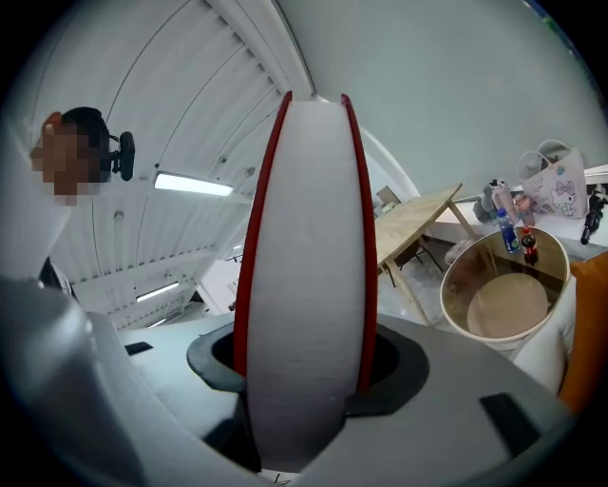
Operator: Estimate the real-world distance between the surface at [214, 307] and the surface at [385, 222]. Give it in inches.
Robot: Estimated: 223.3 in.
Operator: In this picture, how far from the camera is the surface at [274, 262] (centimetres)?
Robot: 6.0 cm, roughly.
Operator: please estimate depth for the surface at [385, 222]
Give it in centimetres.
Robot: 141.4 cm from the camera.
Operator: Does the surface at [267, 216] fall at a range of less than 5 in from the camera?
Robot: Yes
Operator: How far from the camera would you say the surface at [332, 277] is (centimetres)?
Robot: It's 5.8 cm away.
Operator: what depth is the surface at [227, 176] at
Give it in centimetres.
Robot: It's 220.0 cm away.
